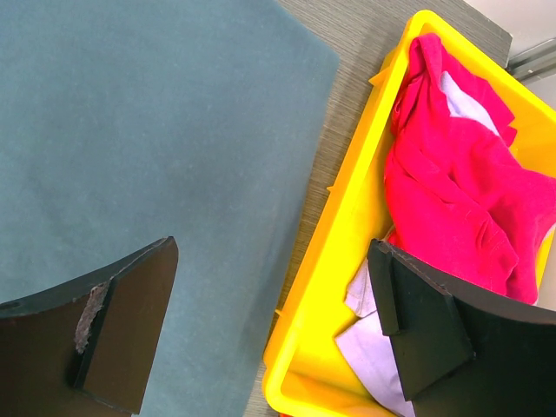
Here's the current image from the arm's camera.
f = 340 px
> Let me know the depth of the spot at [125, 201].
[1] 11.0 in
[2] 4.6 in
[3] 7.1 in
1
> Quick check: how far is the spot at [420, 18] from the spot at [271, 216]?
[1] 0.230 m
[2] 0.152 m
1
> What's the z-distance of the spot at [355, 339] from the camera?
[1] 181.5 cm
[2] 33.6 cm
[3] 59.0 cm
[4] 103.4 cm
2
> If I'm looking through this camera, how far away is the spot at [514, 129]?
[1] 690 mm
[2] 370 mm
2
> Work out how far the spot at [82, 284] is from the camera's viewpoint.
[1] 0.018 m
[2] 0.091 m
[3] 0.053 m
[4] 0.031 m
2
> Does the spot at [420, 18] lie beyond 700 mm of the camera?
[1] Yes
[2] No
2
